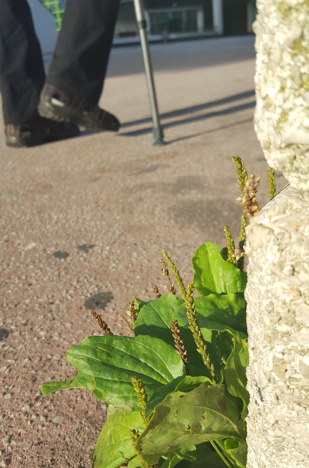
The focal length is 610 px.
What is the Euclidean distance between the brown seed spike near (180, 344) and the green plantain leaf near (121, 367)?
Estimated: 7.2cm.

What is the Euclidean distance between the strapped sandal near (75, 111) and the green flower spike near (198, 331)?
Estimated: 124.9cm.

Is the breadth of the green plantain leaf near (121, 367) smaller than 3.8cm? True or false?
False

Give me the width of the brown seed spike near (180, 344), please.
Best guess: 0.9cm.

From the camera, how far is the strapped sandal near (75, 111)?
Its depth is about 174.4cm.

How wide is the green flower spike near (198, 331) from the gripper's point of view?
It's about 0.8cm across.

